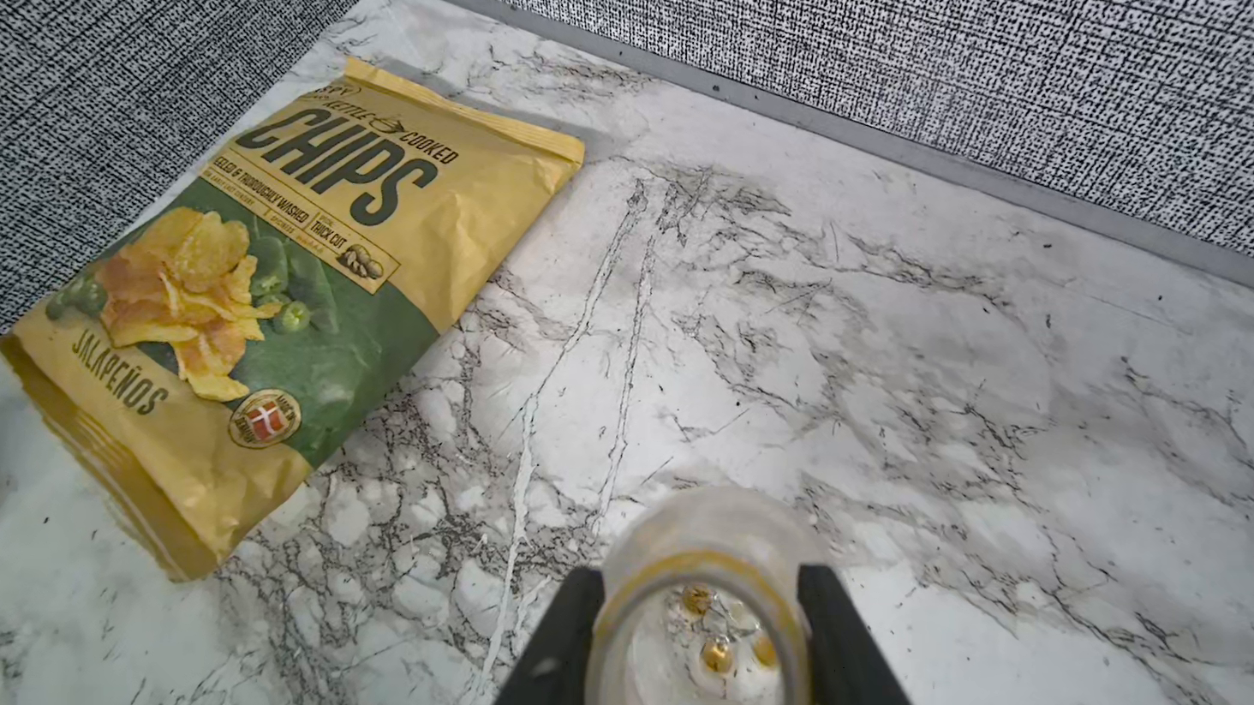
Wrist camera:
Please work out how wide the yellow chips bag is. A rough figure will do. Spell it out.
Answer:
one hundred fifty-six millimetres
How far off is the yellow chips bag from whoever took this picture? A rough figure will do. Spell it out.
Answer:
two hundred eighty-four millimetres
